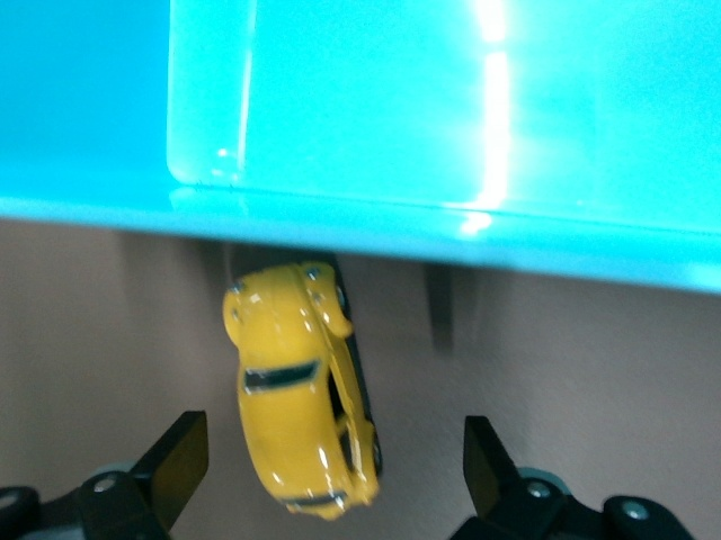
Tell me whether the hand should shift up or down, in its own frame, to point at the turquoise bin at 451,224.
Up
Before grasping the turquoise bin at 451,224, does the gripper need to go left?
No
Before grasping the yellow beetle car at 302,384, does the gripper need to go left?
Yes
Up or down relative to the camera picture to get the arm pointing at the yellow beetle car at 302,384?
Up
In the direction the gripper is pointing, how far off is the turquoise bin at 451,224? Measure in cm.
About 0.6 cm
